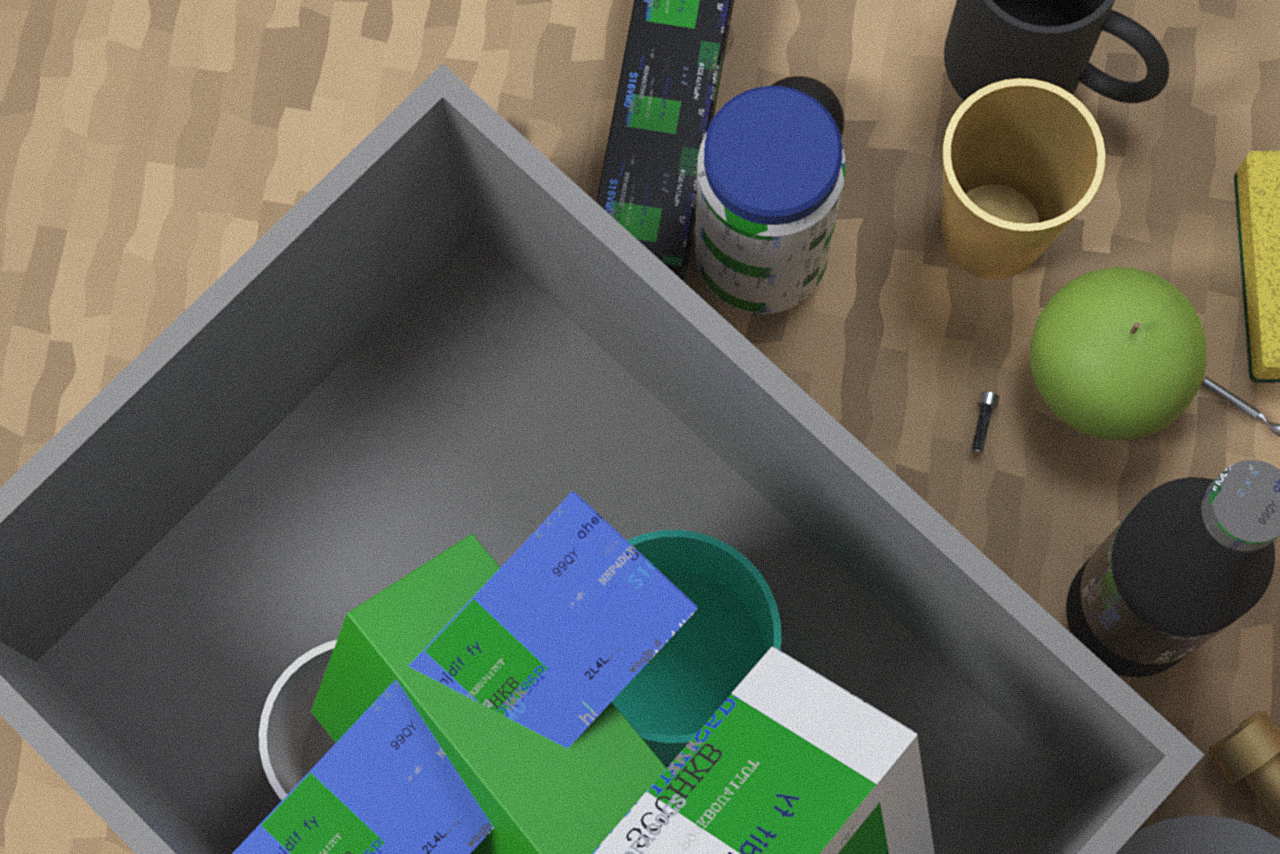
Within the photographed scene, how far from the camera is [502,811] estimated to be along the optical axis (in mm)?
855

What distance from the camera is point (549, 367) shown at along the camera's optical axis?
1106 mm

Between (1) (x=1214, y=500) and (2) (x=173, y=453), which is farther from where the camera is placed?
(2) (x=173, y=453)

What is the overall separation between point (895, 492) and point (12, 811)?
16.81 inches

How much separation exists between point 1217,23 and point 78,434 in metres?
0.573

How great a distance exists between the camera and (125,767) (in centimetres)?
100.8

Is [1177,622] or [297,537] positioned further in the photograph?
[297,537]

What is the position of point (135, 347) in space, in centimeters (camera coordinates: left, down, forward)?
(23.4, -3.7, 111.4)

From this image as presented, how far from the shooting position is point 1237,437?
1097 mm

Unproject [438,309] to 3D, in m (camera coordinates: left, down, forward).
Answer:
(0.093, -0.054, 1.113)

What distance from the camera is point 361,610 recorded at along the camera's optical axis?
87.7 centimetres

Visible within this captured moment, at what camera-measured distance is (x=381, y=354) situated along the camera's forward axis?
110.8 cm

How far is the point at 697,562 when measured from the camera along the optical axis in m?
1.050

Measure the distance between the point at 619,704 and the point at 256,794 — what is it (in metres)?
0.165

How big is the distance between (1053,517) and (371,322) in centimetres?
32.3

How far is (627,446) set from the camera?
1096mm

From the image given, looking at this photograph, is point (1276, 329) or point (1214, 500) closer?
point (1214, 500)
